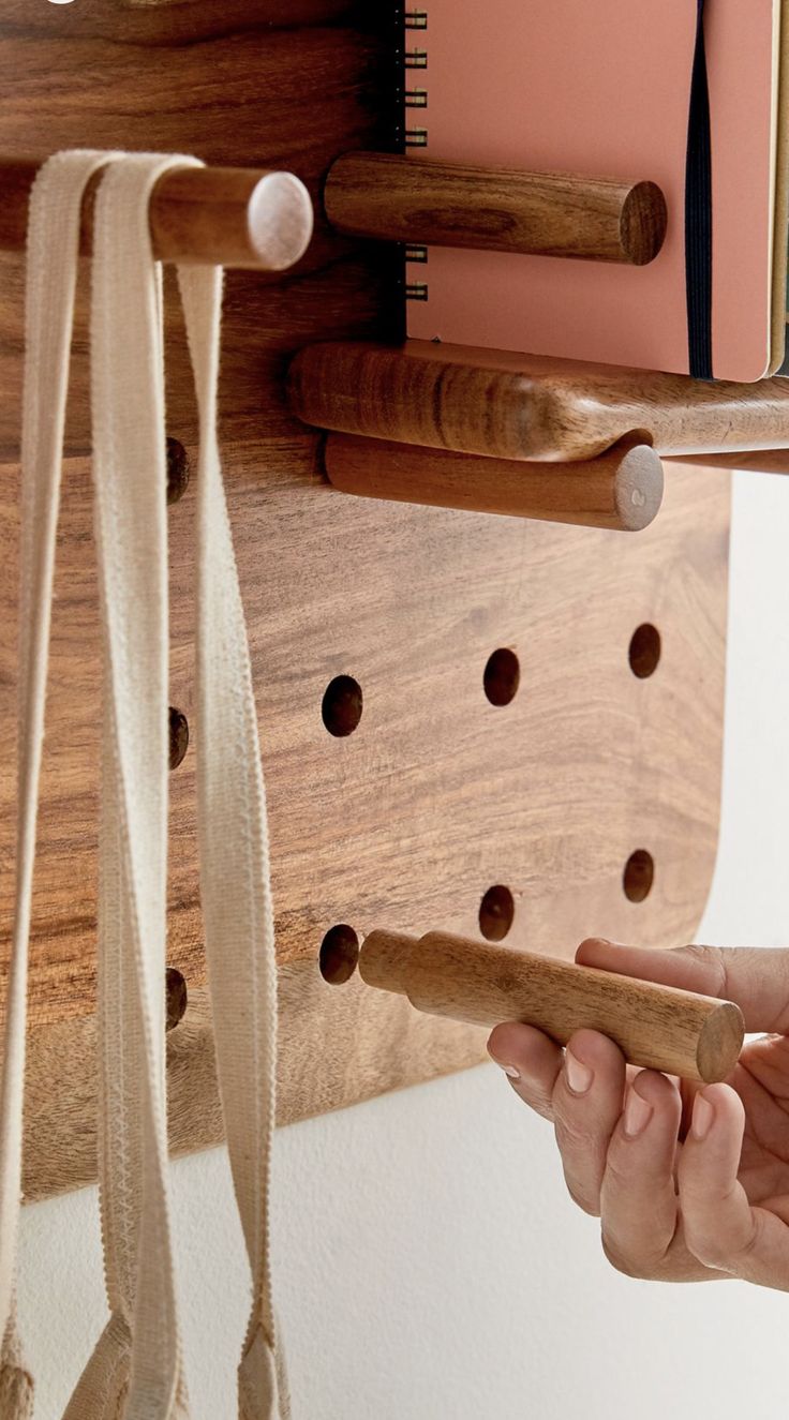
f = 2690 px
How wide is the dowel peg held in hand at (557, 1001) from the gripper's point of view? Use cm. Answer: 2.1 centimeters.
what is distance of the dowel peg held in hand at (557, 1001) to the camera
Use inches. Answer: 29.9 inches.
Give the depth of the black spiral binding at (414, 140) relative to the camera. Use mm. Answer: 786 millimeters.
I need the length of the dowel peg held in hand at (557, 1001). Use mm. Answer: 110 millimeters.
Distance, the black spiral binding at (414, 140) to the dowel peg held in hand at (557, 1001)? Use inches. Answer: 10.0 inches.
